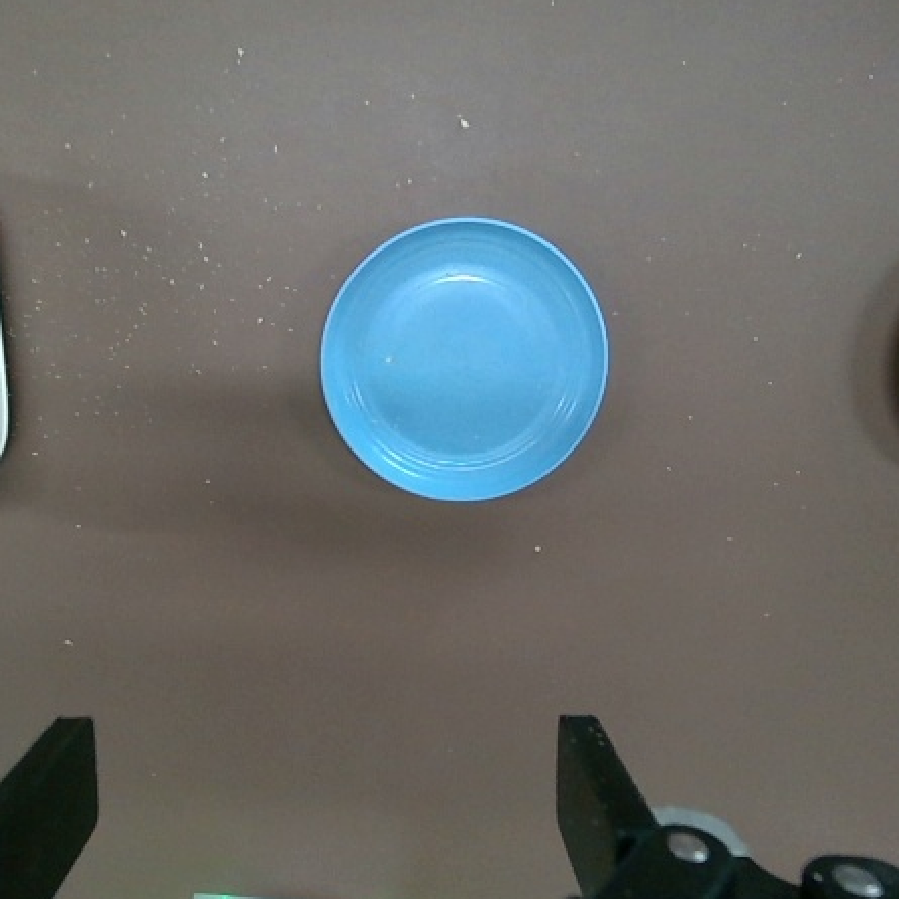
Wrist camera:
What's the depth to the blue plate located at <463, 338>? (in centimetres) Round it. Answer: 55 cm
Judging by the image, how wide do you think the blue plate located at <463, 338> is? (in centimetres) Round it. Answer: 20 cm
